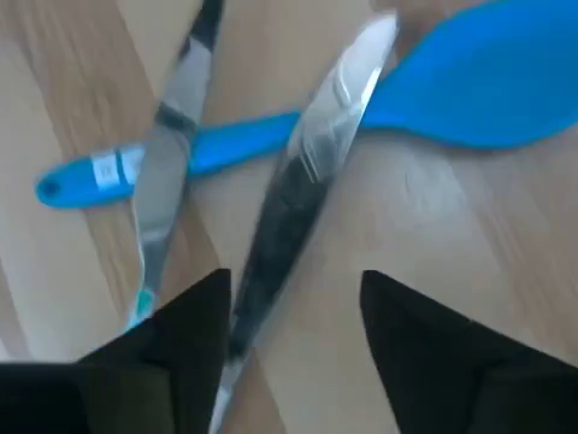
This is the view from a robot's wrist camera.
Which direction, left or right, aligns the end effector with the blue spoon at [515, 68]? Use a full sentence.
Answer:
With respect to the fingers, the blue spoon at [515, 68] is located on the right.
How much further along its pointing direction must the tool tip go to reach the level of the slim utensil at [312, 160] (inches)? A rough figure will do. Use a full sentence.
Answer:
The forward distance from the fingertips along the gripper's axis to the slim utensil at [312, 160] is 1 inch.
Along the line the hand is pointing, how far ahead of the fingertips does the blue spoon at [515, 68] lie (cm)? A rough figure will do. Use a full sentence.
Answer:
The blue spoon at [515, 68] lies ahead of the gripper tips, along the gripper axis, by 3 centimetres.
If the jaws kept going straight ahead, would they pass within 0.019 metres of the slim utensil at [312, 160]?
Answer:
No
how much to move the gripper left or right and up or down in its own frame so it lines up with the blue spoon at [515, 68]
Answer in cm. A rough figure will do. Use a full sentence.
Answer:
The gripper should go 7 centimetres to the right and 6 centimetres up.
